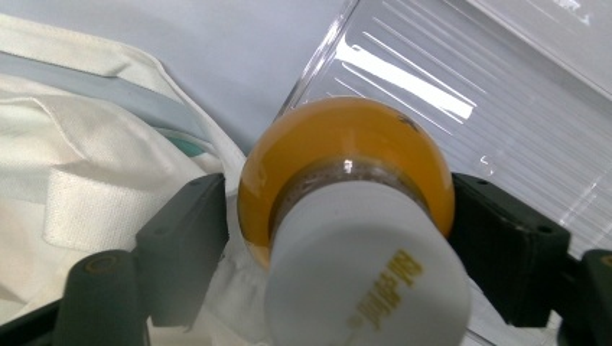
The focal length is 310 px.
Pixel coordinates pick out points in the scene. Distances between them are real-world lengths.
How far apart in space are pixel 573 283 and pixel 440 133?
15.2cm

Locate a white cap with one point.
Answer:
[368, 281]

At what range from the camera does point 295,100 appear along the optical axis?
0.671 ft

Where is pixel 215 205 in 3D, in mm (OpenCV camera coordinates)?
(-26, 10, 91)

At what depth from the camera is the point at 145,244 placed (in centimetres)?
6.6

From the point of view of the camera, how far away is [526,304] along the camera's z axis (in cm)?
6.9

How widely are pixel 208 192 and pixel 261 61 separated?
0.137 meters

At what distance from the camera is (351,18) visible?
190 millimetres

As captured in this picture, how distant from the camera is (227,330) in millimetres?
141

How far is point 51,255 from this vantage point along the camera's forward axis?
23.7 centimetres

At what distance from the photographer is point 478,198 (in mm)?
83

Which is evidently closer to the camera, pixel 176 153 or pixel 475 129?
pixel 176 153

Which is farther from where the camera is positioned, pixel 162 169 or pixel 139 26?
pixel 139 26

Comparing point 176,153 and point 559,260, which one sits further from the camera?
point 176,153

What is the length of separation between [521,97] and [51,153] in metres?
0.262

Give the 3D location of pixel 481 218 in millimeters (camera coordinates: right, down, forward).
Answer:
(45, 12, 81)

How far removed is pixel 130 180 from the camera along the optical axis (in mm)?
135

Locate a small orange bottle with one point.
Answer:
[347, 165]

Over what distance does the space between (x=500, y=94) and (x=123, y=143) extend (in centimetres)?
21.7
